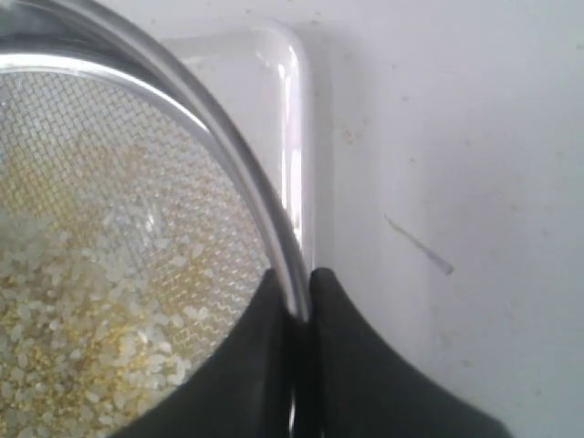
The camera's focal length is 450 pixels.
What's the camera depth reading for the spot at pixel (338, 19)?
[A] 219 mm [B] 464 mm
A
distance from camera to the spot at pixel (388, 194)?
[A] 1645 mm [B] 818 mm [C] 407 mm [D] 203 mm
D
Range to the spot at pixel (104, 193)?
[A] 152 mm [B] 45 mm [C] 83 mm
A
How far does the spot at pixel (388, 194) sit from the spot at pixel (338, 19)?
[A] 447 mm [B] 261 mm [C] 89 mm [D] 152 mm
C
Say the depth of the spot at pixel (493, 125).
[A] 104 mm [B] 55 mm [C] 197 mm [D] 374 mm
C
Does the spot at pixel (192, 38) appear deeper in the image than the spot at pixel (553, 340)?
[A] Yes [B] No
A
